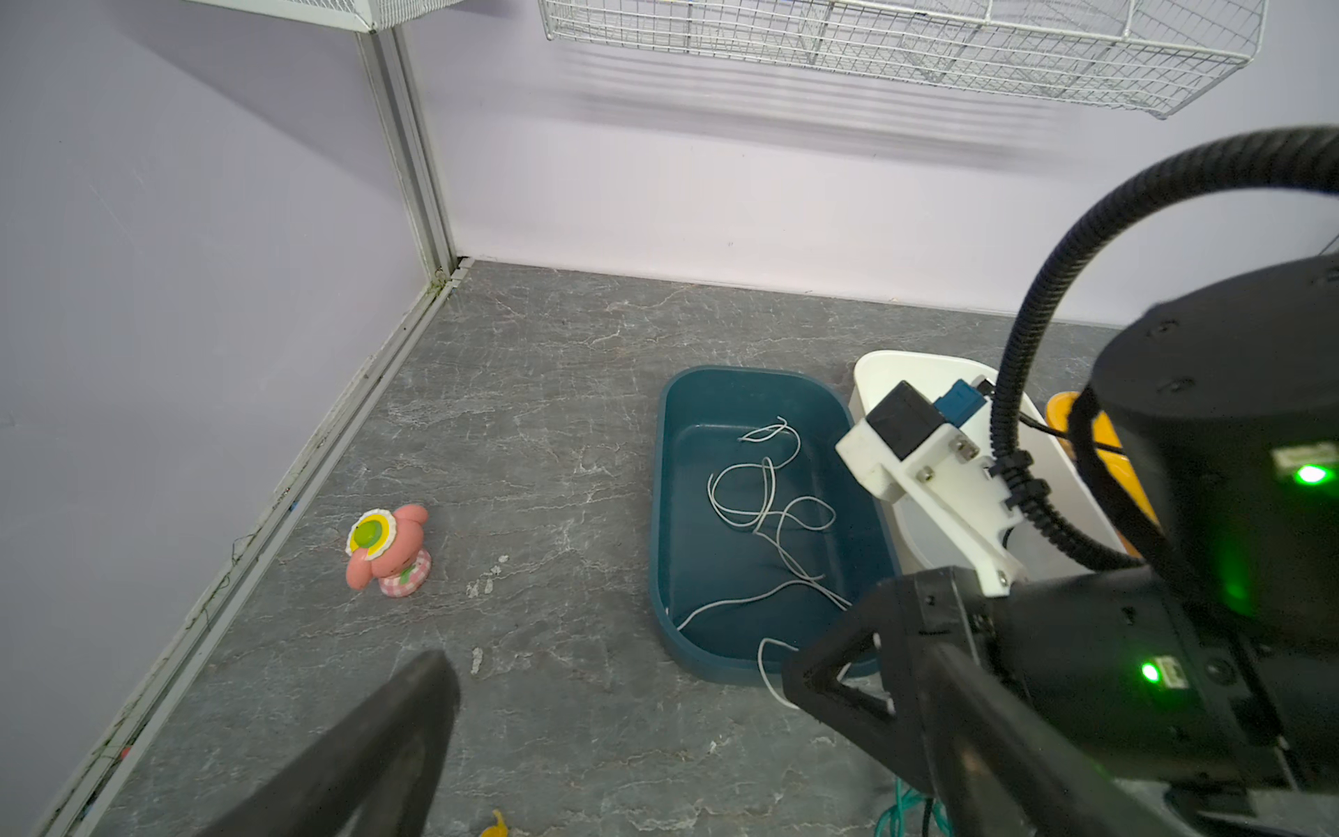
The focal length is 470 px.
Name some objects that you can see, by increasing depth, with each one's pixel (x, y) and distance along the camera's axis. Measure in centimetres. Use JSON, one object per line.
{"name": "pink plush toy", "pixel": [386, 546], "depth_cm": 30.3}
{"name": "dark teal plastic bin", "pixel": [696, 559], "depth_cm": 36.9}
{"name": "white string", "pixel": [739, 519], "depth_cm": 39.6}

